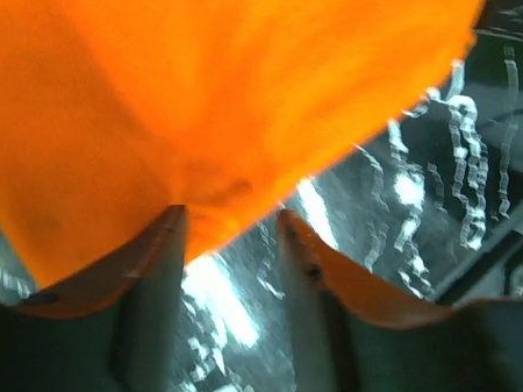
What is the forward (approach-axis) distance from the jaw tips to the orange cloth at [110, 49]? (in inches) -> The orange cloth at [110, 49] is 1.1in ahead.
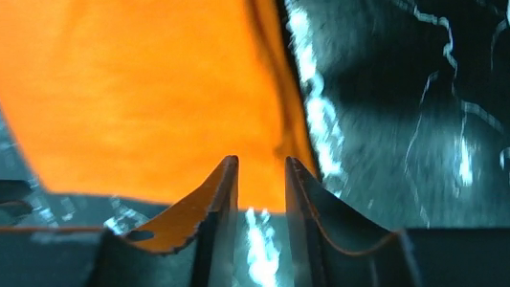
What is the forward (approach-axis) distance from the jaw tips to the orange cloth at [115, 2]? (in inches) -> The orange cloth at [115, 2] is 3.2in ahead.
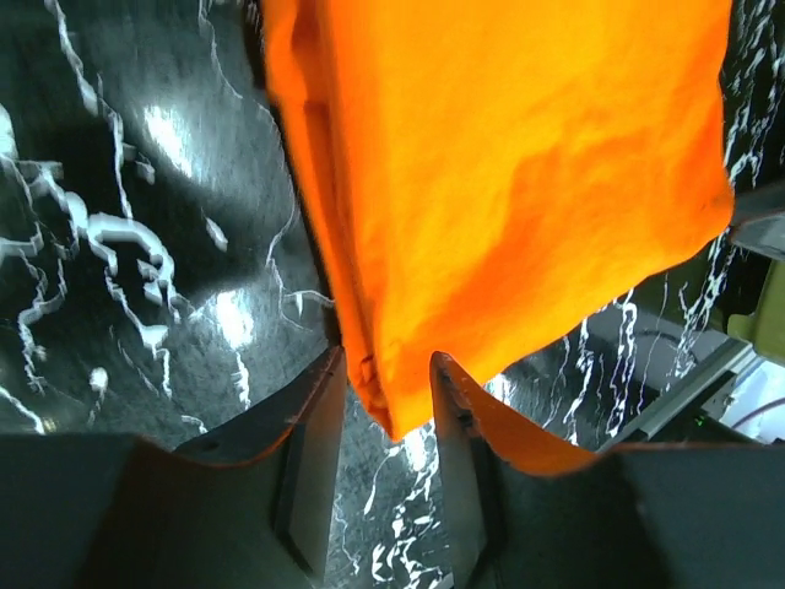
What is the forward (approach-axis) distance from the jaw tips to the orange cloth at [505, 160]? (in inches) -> The orange cloth at [505, 160] is 3.1in ahead.
